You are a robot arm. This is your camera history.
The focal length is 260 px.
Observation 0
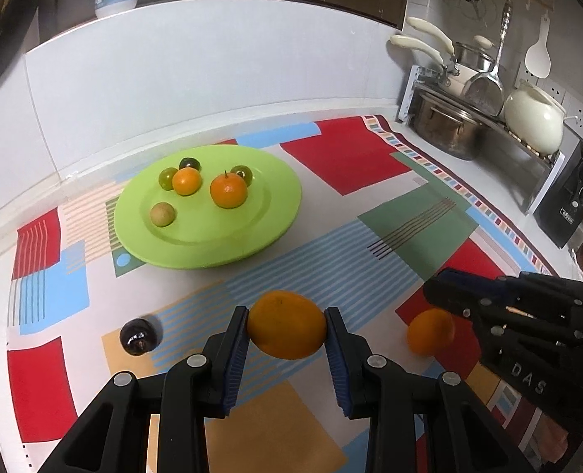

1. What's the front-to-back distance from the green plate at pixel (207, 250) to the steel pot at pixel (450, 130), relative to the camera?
About 0.224 m
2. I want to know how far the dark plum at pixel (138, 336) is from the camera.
About 0.150 m
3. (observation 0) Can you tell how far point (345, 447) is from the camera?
About 0.129 m
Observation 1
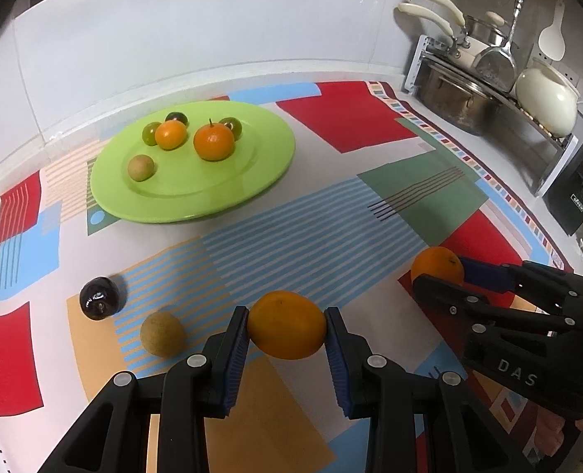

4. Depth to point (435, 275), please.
About 0.150 m
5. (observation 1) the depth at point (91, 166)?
About 0.232 m
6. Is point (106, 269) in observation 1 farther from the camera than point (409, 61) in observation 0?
No
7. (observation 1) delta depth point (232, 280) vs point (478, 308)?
About 0.068 m
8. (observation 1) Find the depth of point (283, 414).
About 0.118 m
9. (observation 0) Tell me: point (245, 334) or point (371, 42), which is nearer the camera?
Point (245, 334)
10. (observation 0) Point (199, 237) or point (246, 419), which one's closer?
Point (246, 419)
